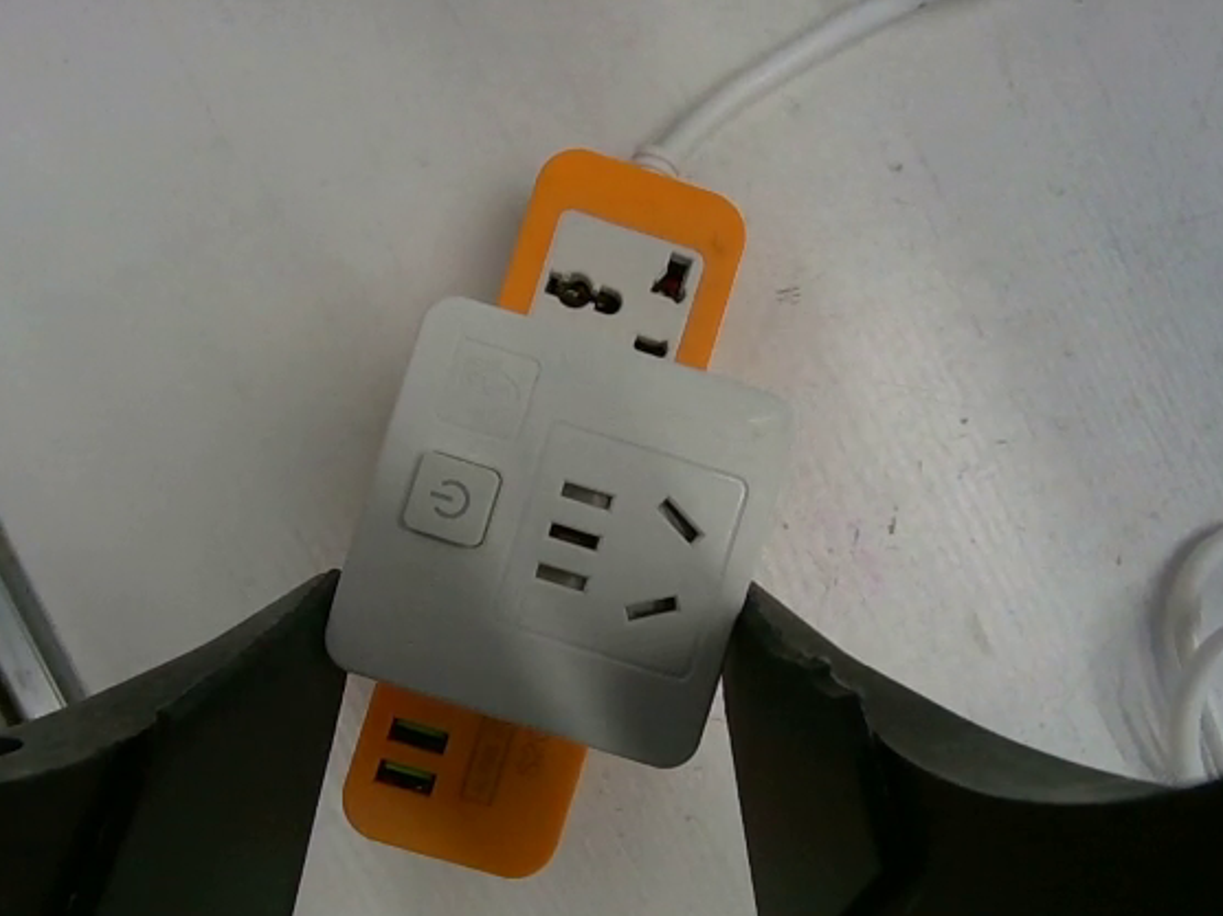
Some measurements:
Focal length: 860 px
**Set the gripper width for the white charger plug at <563, 532>: how wide is it?**
5.8 cm

**distance from the white charger plug at <563, 532> to the orange power strip at <451, 785>?**
7.7 cm

**From this vantage point, how far off is the white charger plug at <563, 532>?**
13.0 cm

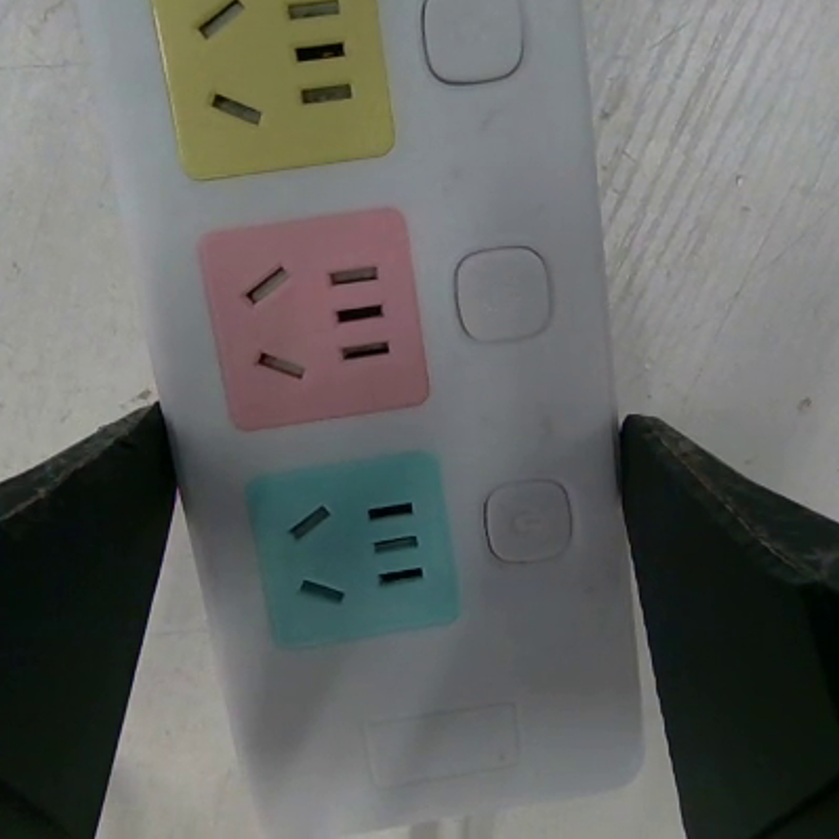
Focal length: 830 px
**Set the gripper width for the teal socket at <350, 535>: how wide is it?**
3.3 cm

**distance from the teal socket at <350, 535> to the yellow plug at <265, 24>?**
8.4 cm

**From this vantage point, how far off is the power strip at <331, 17>?**
12.5 cm

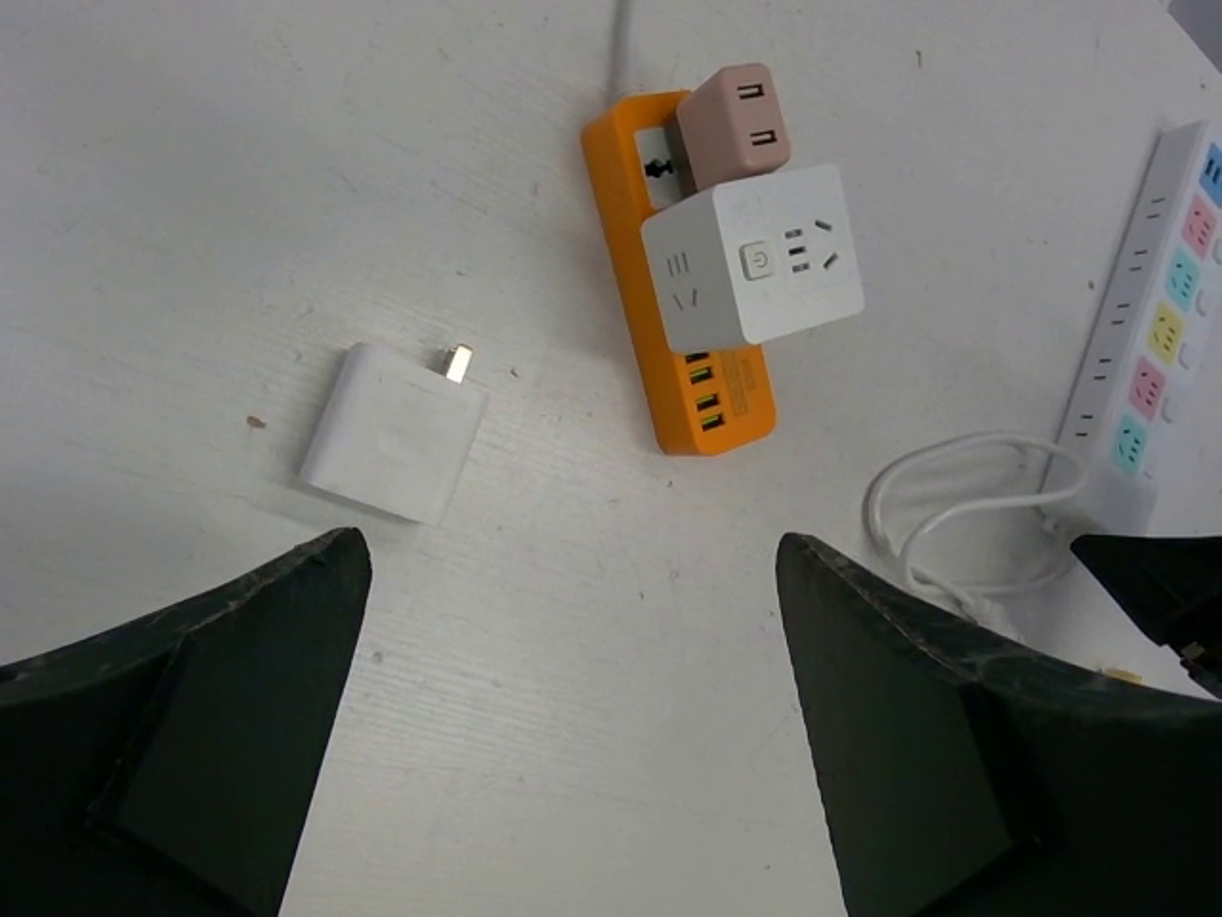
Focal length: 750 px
**Set the gripper width for the plug at <753, 256>: how wide is it?**
7.9 cm

**distance from the plug at <753, 256> to the orange power strip at <711, 400>?**
8.6 cm

**From this vantage point, how far off is the plug at <753, 256>?**
27.0 cm

